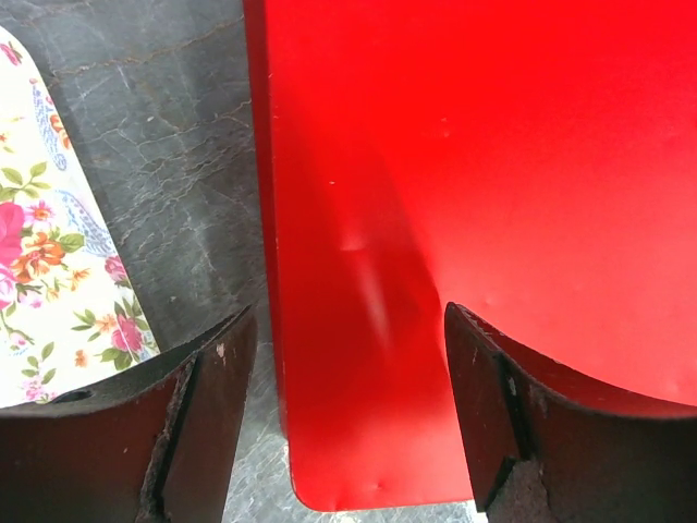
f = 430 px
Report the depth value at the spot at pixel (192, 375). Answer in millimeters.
90

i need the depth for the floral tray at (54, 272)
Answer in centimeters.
17.1

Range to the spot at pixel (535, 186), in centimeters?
15.8

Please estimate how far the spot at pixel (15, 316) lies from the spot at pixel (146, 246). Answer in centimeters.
5.5

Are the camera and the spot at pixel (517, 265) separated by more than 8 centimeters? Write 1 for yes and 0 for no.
1

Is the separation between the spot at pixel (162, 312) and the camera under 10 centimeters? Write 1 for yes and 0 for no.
0

